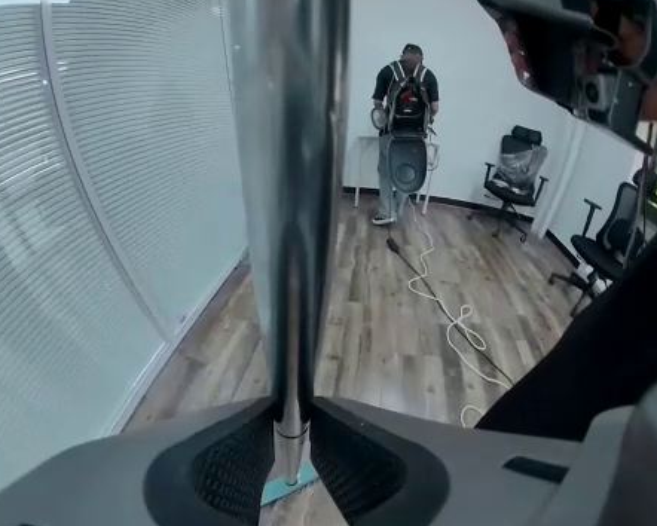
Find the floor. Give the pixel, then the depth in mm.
(410, 314), 1172mm
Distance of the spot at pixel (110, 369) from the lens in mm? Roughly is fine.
Around 526mm.
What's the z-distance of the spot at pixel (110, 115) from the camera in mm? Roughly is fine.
I'd say 472mm.
